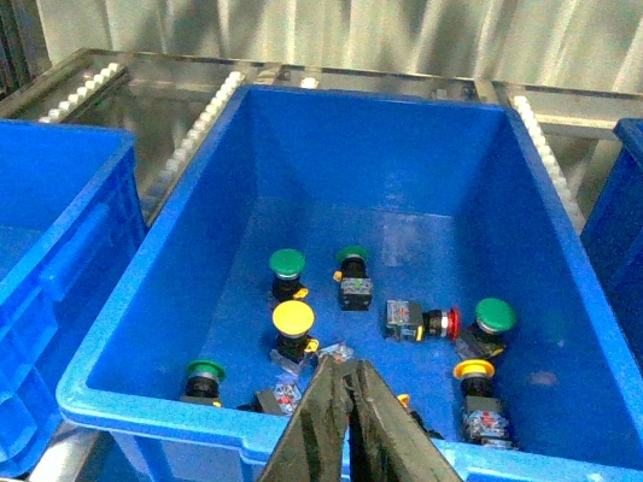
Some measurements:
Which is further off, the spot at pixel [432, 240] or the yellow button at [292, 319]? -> The spot at pixel [432, 240]
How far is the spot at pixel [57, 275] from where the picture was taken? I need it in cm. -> 36.9 cm
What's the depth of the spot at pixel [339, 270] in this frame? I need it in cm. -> 60.8 cm
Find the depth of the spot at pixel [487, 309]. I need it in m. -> 0.467 m
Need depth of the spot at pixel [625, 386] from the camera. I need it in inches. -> 11.7 in
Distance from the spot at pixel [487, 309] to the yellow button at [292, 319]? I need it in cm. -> 18.8 cm
